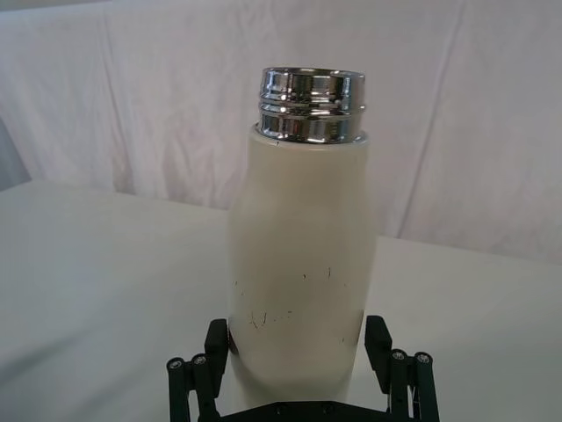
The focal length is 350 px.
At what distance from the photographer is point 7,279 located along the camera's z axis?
405 millimetres

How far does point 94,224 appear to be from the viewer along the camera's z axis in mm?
527

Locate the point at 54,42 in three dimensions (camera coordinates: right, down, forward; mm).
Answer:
(-422, -319, 628)

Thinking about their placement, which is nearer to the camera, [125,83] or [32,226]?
[32,226]

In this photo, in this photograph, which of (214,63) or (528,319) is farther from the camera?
(214,63)

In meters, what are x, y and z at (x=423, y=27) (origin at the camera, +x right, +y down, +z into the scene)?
(0.162, -0.218, 0.397)

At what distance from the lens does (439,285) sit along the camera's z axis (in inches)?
14.54

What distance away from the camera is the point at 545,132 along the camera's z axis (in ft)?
1.295

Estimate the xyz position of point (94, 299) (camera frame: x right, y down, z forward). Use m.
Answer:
(-0.202, 0.088, 0.367)

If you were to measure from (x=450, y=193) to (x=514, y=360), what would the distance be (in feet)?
0.772

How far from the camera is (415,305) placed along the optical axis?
34.2 centimetres

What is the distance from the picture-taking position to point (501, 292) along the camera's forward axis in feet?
1.165

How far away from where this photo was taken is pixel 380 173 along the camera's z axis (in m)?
0.483

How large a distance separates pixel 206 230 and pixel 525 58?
1.441 ft

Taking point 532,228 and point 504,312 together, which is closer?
point 504,312

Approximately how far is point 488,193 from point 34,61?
2.701 feet

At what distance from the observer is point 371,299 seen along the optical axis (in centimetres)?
35.5

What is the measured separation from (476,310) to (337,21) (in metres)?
0.370

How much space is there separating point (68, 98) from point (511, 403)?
2.657ft

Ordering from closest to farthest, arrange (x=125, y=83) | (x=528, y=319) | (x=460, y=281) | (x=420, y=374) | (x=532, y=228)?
(x=420, y=374), (x=528, y=319), (x=460, y=281), (x=532, y=228), (x=125, y=83)

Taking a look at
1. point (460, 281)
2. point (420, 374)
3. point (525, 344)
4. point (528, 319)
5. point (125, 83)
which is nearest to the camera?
point (420, 374)

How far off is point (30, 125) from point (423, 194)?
0.806m

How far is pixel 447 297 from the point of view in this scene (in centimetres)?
35.1
